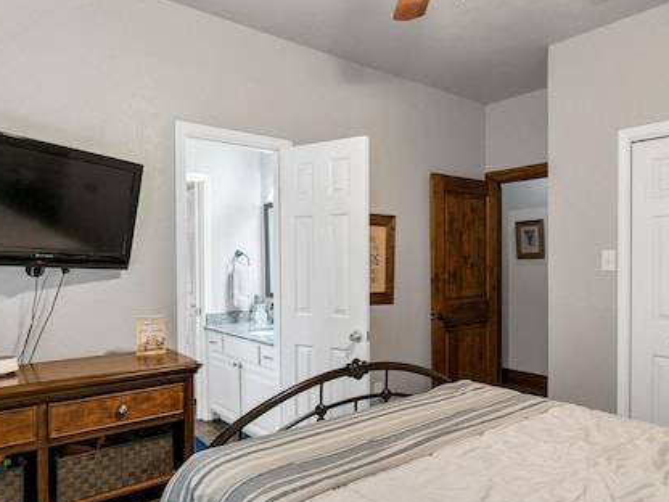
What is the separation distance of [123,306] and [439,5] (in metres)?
2.35

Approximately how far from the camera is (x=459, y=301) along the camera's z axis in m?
4.14

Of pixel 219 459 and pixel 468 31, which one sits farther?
pixel 468 31

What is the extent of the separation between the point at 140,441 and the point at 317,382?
870 mm

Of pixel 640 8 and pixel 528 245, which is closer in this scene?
pixel 640 8

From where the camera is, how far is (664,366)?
2.66 m

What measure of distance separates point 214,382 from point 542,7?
12.2 feet

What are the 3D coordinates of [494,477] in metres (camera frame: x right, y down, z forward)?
(0.43, 0.60, 1.25)

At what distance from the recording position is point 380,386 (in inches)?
137

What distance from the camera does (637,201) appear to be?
2796mm

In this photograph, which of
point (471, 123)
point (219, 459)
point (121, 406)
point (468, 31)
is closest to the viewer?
point (219, 459)

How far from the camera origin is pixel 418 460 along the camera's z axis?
4.46ft

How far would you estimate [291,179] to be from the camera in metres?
3.20

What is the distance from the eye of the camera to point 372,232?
11.8 ft

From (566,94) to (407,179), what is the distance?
125 cm

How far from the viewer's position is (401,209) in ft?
12.5

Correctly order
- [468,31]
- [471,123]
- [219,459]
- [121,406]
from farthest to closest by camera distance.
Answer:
[471,123]
[468,31]
[121,406]
[219,459]

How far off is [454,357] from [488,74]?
7.46 feet

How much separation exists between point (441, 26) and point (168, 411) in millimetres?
2606

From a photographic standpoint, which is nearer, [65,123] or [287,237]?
[65,123]

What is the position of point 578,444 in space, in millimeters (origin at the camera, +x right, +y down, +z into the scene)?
(758, 603, 1451)

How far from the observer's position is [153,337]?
2489mm

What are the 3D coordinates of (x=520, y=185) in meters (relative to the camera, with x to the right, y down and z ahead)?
(2.05, -0.71, 5.32)
